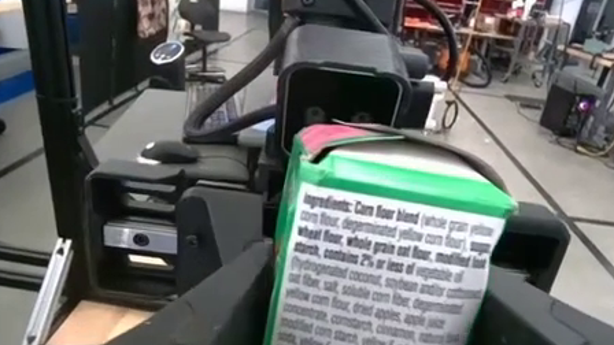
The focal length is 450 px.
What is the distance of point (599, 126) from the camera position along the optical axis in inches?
151.75

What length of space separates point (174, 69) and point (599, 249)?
2.561 m

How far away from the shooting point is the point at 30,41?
0.481 metres

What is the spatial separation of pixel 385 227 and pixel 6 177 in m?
3.057

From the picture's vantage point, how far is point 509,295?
3.00 inches

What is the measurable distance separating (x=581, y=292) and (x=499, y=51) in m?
4.198

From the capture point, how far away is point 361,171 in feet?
0.256

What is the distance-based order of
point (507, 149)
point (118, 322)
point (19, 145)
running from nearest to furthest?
point (118, 322), point (19, 145), point (507, 149)

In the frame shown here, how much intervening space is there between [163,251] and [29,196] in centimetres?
264.9

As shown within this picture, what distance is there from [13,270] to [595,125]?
4.420m

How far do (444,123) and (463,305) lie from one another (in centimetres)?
418.1

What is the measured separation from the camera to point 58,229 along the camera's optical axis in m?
0.597

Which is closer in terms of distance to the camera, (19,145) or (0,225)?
(0,225)

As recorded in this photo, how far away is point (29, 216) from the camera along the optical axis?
2241 millimetres

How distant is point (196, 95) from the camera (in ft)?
4.378

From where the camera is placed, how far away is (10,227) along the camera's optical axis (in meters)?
2.143

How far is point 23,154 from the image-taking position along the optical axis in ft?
9.374

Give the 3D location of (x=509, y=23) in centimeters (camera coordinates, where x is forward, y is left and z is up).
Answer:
(548.6, -249.4, 182.9)

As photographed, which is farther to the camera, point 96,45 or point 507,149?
point 507,149

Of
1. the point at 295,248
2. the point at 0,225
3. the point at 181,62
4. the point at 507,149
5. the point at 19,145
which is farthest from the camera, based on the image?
the point at 507,149

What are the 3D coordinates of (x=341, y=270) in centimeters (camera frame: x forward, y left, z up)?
(8.0, -0.6, -1.8)

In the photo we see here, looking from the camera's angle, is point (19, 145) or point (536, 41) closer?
point (19, 145)

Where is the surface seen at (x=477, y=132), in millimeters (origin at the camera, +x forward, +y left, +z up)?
(4132, -1591, 374)
